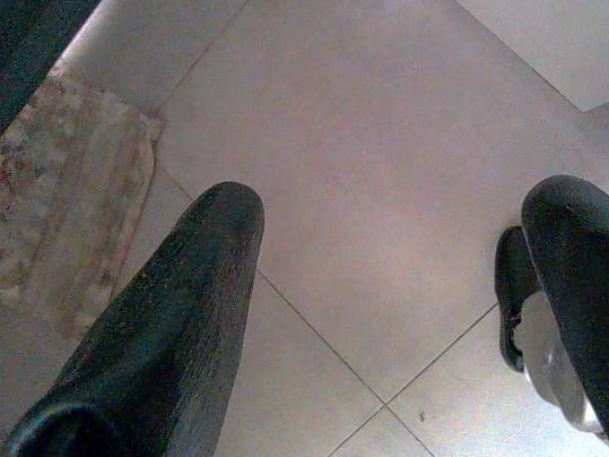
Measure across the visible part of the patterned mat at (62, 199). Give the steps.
True span: about 35.7 cm
Endpoints: (27, 310), (98, 90)
Span in the image = sqrt((98 - 27)^2 + (310 - 90)^2) = 231 px
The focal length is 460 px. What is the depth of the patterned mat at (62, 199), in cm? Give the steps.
Depth = focal length * true span / span in the image = 460 * 35.7 / 231 = 71.1 cm
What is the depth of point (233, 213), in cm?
8.9
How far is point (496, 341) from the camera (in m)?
0.635
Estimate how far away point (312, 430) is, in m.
0.682
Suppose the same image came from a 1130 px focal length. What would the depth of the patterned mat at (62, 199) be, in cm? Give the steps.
Depth = focal length * true span / span in the image = 1130 * 35.7 / 231 = 174.6 cm
